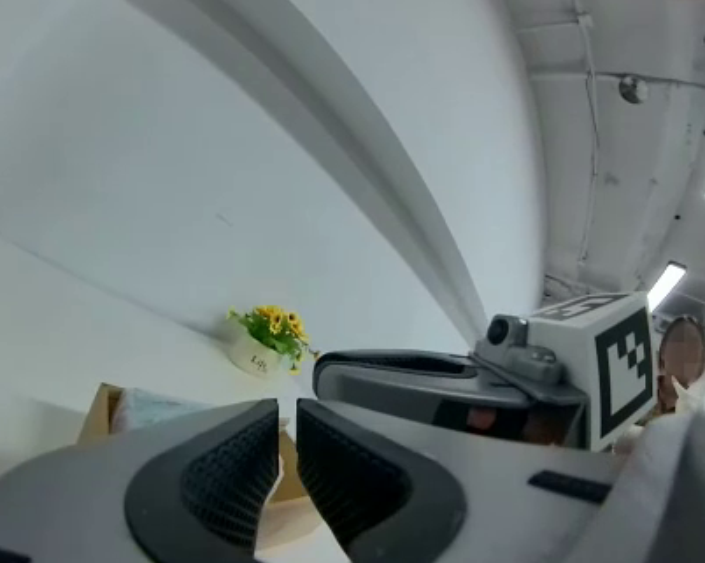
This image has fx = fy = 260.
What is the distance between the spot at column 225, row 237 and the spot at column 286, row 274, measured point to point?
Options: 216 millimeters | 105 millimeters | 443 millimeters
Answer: 216 millimeters
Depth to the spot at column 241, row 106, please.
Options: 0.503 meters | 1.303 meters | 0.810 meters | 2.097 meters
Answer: 0.503 meters
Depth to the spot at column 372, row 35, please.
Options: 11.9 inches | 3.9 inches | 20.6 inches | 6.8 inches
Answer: 20.6 inches
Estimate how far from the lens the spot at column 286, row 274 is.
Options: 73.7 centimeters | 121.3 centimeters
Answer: 73.7 centimeters
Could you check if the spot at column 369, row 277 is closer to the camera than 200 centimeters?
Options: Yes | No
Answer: Yes
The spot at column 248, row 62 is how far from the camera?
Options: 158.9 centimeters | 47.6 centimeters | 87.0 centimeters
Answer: 47.6 centimeters
